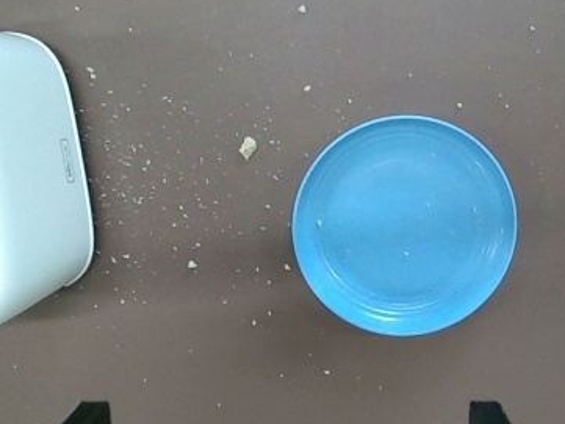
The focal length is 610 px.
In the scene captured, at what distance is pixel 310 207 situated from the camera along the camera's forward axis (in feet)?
1.774

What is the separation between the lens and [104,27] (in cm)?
54.3

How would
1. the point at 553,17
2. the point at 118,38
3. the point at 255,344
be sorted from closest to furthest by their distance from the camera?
1. the point at 553,17
2. the point at 118,38
3. the point at 255,344

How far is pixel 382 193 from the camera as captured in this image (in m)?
0.540

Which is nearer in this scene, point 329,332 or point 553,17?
point 553,17

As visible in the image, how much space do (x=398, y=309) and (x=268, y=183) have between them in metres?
0.165

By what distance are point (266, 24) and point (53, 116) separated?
0.195 m

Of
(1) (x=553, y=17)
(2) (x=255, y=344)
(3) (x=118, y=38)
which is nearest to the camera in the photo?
(1) (x=553, y=17)

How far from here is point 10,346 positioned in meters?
0.606

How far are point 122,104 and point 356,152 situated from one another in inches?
8.43

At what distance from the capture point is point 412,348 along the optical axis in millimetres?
570

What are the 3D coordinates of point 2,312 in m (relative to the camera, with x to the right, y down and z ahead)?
(-0.194, 0.069, 0.439)

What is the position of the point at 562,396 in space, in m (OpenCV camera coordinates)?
(0.268, 0.177, 0.565)

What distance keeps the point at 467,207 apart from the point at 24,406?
0.465 meters

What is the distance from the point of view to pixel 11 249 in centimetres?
43.3

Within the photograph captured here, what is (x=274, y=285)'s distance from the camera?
572 millimetres

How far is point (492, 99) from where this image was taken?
523mm

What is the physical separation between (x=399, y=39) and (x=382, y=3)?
35 mm

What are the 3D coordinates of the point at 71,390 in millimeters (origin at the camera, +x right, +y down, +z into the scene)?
(-203, 171, 609)

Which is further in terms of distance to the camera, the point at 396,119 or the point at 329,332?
the point at 329,332

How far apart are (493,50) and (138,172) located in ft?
1.107

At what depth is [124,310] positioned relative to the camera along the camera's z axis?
0.589 meters

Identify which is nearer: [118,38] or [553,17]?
[553,17]
